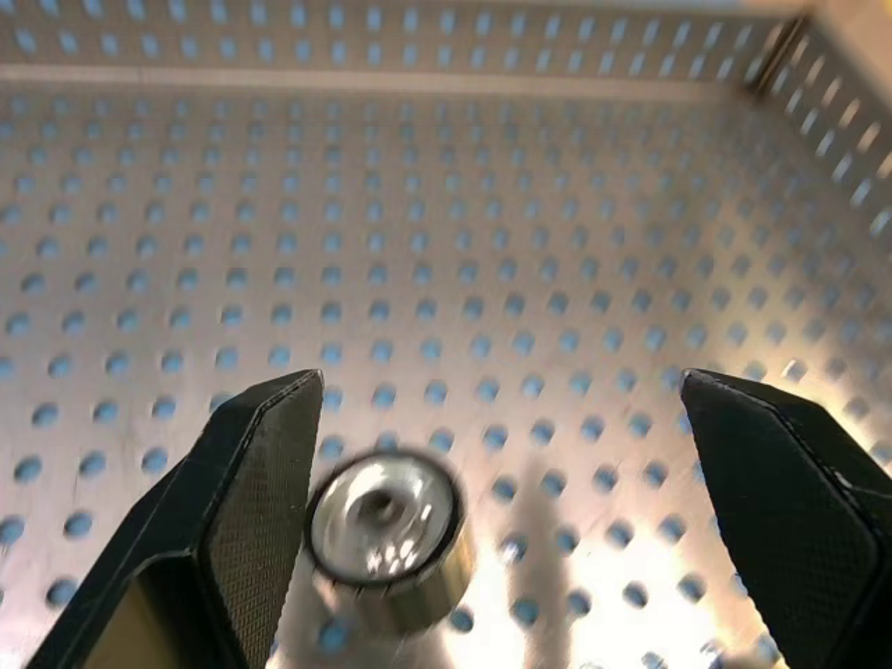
Width-wise, the roller comes in at 3.8 centimetres.
From where the picture was taken, the roller is about 10.5 centimetres away.
